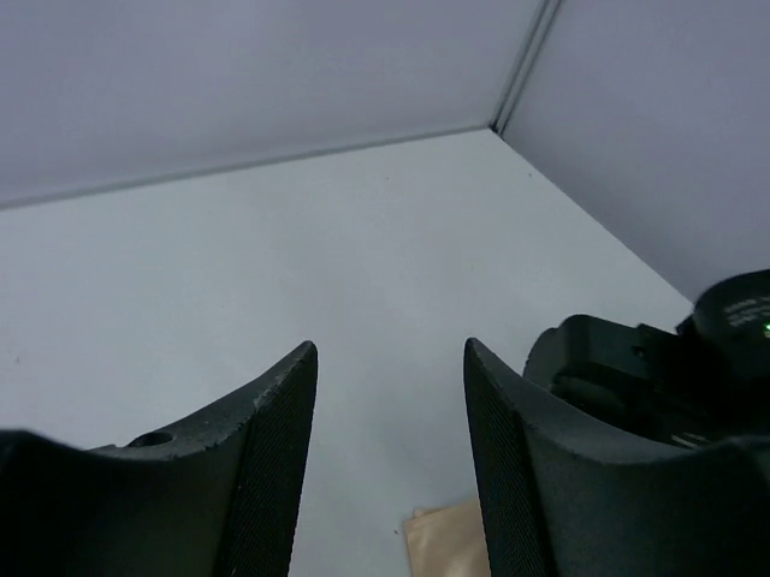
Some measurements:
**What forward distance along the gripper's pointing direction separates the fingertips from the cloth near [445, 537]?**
0.9 centimetres

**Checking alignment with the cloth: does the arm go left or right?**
right

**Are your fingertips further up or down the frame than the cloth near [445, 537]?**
up

